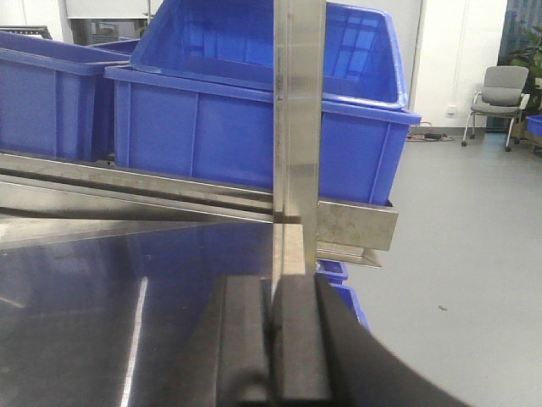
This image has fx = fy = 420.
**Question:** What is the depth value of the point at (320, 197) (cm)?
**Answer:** About 66.3 cm.

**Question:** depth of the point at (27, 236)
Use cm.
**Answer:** About 55.0 cm.

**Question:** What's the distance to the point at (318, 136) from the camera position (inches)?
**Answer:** About 22.4 in.

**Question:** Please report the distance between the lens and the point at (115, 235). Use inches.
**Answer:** About 21.8 in.

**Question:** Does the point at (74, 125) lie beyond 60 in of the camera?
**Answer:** No.

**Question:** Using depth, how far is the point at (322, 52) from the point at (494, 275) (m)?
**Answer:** About 1.934 m.

